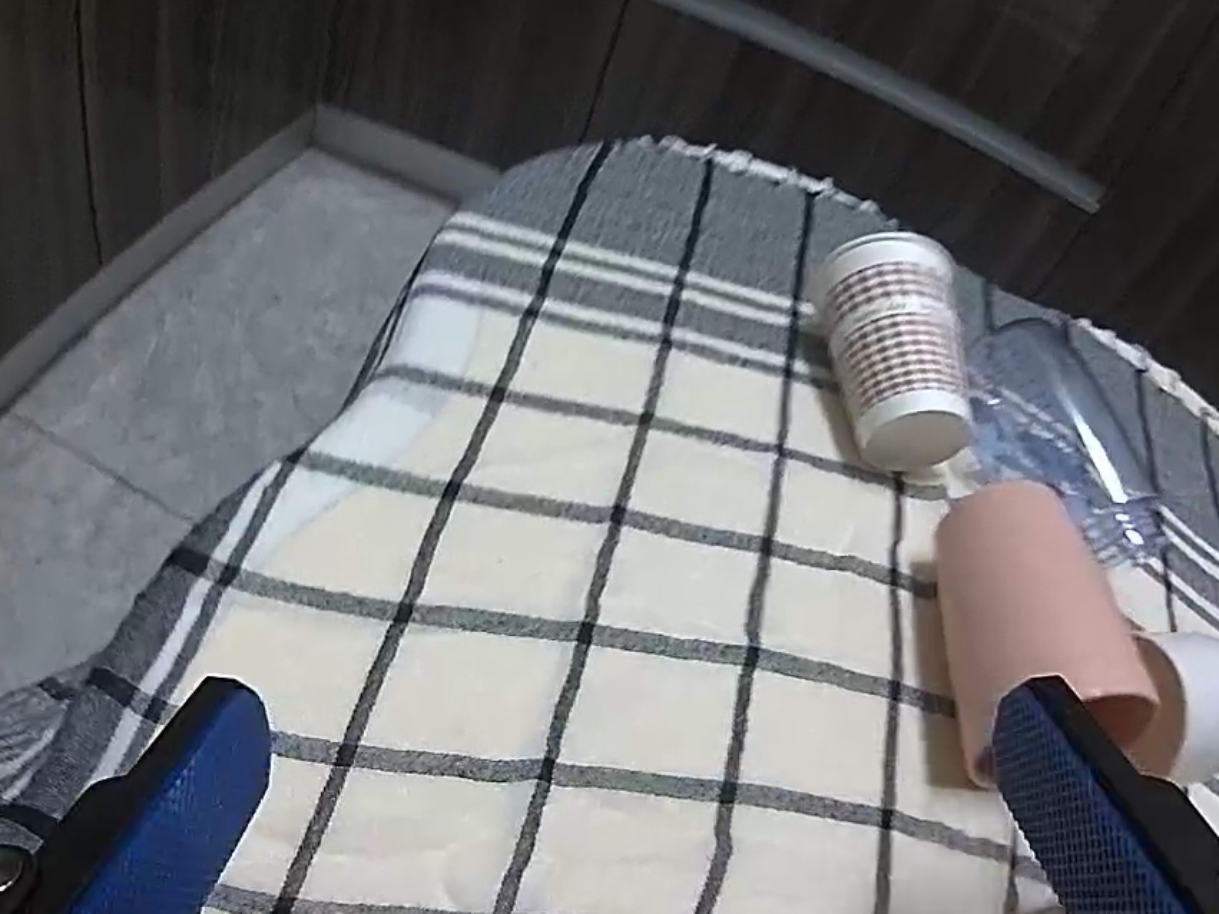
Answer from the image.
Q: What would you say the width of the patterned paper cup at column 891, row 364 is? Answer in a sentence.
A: In reality, the patterned paper cup at column 891, row 364 is 6.2cm wide.
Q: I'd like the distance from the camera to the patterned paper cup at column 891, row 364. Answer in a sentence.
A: From the lens, the patterned paper cup at column 891, row 364 is about 37.4cm away.
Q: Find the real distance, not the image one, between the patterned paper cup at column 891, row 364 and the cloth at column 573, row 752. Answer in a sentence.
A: The real-world distance between the patterned paper cup at column 891, row 364 and the cloth at column 573, row 752 is approximately 21.5cm.
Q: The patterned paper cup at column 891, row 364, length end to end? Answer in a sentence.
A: At its longest, the patterned paper cup at column 891, row 364 measures roughly 11.7cm.
